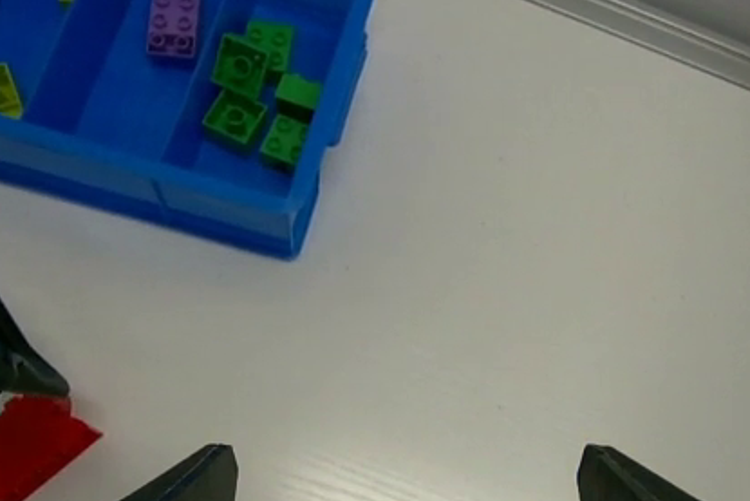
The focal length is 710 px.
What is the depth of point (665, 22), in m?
0.582
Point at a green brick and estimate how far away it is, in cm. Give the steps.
Position in the image: (239, 71)
Edge pixels: (218, 57), (266, 73)
Size in the image = √((266 - 218)² + (73 - 57)²) = 51 px
Physical size ≈ 3.3 cm
Distance from the camera = focal length × physical size / size in the image = 710 × 3.3 / 51 = 45.9 cm
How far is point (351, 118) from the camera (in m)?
0.507
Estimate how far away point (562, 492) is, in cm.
45.9
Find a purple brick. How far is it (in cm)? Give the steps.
Position in the image: (176, 8)
Edge pixels: (151, 14), (198, 18)
Size in the image = √((198 - 151)² + (18 - 14)²) = 47 px
Physical size ≈ 3.0 cm
Distance from the camera = focal length × physical size / size in the image = 710 × 3.0 / 47 = 45.3 cm
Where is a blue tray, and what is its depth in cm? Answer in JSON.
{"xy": [87, 107], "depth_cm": 47.5}
